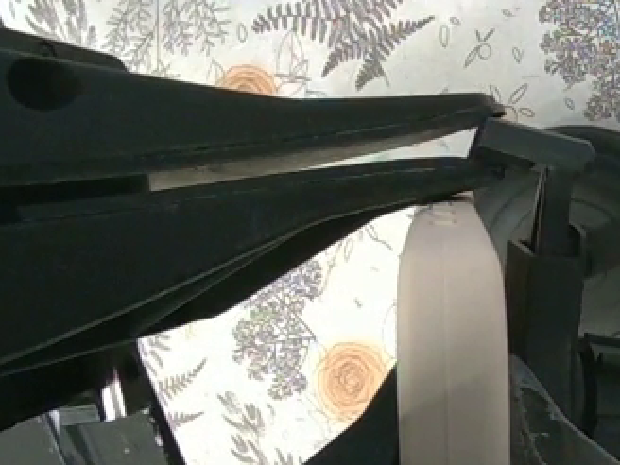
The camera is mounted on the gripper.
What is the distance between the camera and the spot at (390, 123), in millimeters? Maybe 148 mm.
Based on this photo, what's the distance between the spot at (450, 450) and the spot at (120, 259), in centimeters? ~6.4 cm
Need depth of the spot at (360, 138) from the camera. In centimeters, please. The spot at (360, 138) sits about 14.7 cm away.
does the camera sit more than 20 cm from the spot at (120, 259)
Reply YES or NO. NO
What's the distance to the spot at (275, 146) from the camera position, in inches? Looks like 5.5 in.
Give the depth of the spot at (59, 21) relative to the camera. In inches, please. Roughly 18.6 in from the viewpoint.
